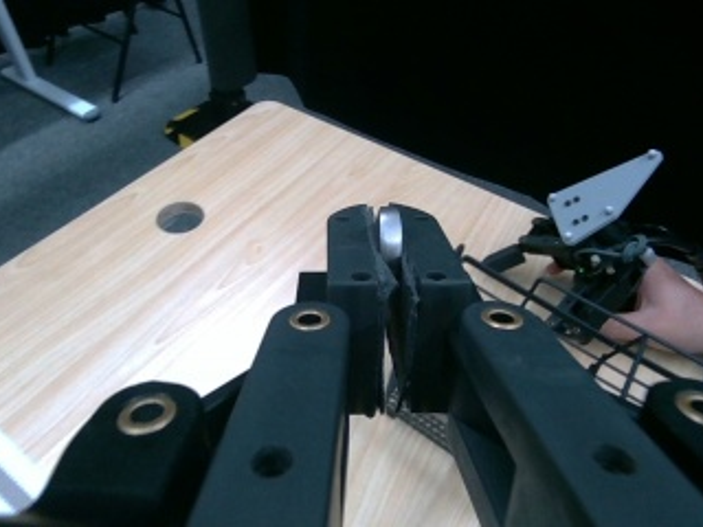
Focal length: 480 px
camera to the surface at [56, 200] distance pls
146.0 cm.
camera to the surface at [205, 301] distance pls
44.2 cm.
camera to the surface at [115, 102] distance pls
183.4 cm.
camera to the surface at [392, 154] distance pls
61.4 cm.
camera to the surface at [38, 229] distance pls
137.5 cm.
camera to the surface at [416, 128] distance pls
119.5 cm.
